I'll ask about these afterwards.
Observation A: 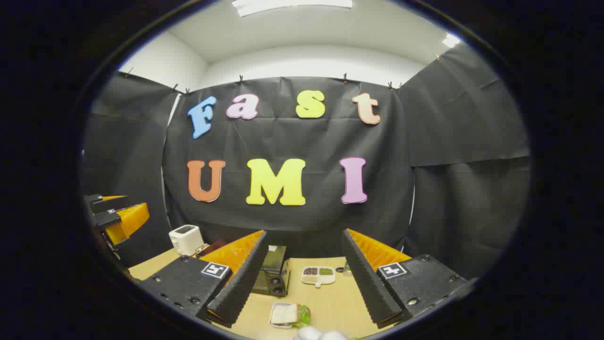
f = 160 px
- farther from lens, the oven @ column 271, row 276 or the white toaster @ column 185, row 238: white toaster
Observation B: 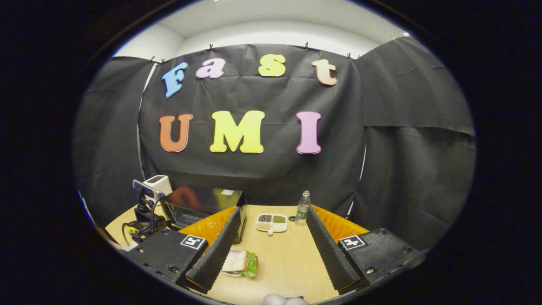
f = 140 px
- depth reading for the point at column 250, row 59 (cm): 71.1
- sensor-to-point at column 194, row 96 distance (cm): 72.3
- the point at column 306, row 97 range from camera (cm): 76.3
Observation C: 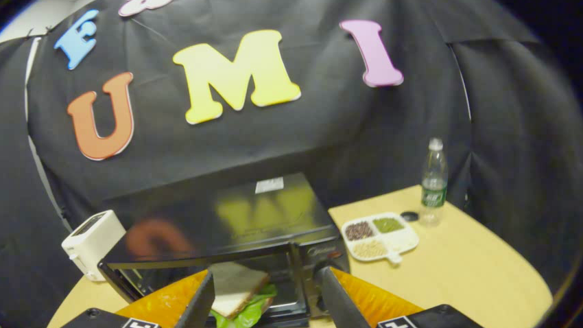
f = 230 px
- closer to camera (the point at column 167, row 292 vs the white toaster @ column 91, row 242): point at column 167, row 292
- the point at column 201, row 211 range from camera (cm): 34.0
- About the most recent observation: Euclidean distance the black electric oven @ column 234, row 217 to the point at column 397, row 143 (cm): 58.7
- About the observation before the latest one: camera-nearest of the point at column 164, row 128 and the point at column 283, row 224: point at column 283, row 224
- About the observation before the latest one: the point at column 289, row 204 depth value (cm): 83.5
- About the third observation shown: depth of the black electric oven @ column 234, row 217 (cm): 29.5
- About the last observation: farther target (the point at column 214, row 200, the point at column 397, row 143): point at column 397, row 143
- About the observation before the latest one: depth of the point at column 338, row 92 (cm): 74.3
